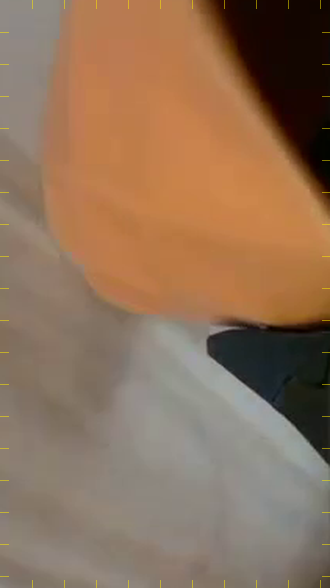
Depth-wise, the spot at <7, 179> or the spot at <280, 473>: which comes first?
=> The spot at <7, 179>.
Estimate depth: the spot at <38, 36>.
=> 14.3 cm.
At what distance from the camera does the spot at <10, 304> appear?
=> 13.5 cm.
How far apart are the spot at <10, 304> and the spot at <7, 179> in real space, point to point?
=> 3.3 cm.
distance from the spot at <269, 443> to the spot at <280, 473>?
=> 1.2 cm.
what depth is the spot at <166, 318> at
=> 15.0 cm.
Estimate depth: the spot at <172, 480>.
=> 15.0 cm.
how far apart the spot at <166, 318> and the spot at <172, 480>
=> 5.0 cm.
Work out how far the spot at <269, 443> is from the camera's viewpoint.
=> 16.5 cm.
